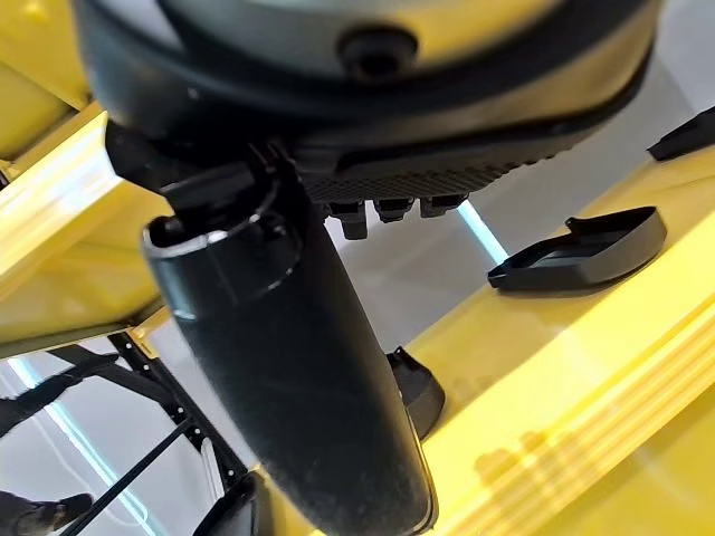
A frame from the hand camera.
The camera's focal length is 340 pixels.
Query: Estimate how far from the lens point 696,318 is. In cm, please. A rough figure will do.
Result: 28 centimeters or so.
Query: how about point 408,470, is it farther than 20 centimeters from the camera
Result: no
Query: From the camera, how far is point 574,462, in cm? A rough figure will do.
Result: About 27 centimeters.
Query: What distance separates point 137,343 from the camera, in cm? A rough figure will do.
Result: Looks like 64 centimeters.
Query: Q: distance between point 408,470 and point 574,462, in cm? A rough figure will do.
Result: That's roughly 26 centimeters.
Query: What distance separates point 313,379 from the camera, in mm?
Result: I'd say 66 millimeters.
